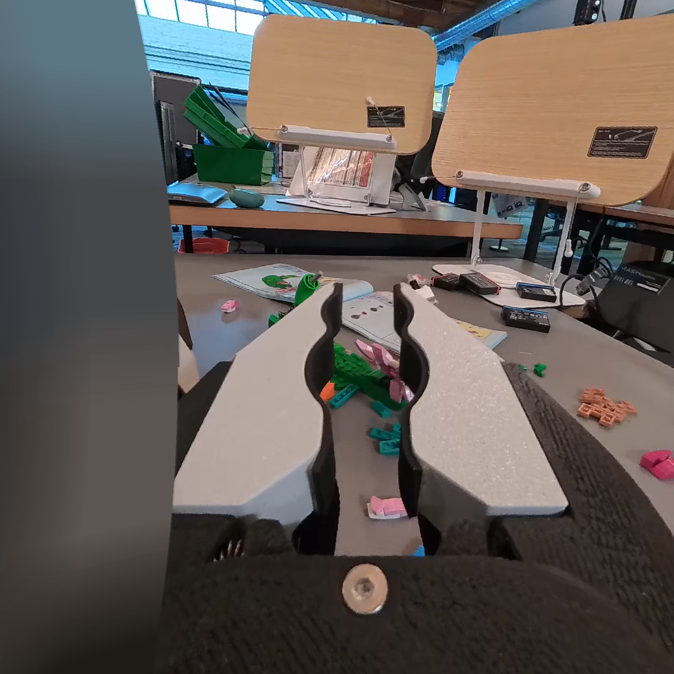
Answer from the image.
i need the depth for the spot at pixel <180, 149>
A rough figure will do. 170 cm
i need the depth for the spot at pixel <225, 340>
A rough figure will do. 39 cm
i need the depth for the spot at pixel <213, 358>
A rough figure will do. 36 cm
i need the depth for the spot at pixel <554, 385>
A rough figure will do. 34 cm
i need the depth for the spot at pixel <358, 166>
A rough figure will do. 86 cm
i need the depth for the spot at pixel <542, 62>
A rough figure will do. 53 cm
